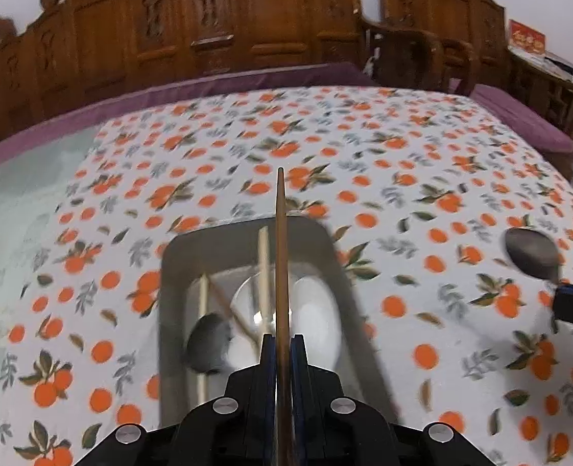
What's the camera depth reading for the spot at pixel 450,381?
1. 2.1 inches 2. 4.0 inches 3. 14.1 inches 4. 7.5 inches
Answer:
4.
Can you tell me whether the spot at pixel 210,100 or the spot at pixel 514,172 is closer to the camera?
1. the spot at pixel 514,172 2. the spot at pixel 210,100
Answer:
1.
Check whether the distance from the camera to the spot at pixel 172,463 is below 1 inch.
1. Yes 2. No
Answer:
2.
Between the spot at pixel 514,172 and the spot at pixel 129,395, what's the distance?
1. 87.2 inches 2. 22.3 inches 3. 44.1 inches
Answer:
2.
